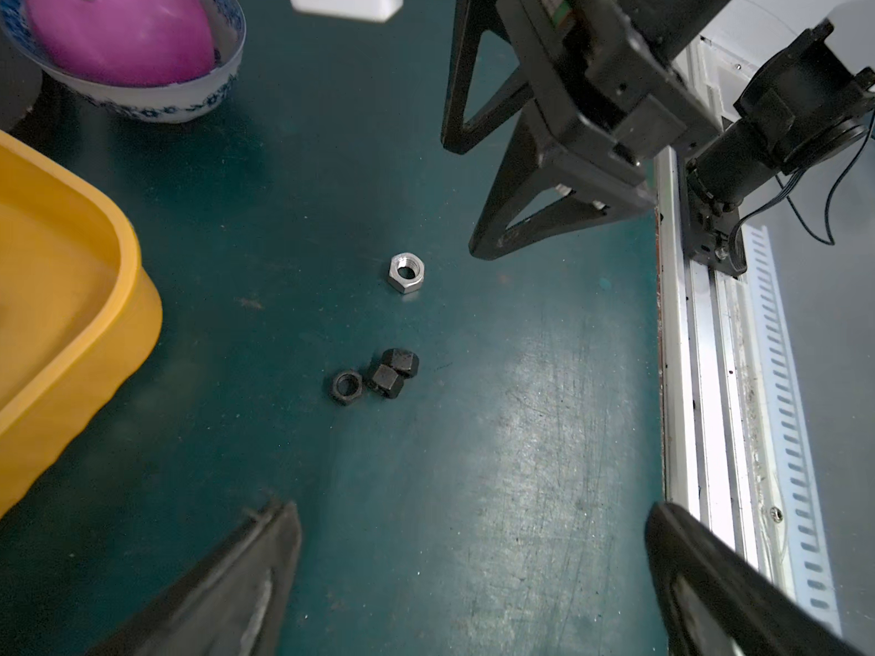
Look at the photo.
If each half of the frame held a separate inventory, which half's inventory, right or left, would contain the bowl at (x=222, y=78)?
Left
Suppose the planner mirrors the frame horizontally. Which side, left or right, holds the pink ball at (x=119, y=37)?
Right
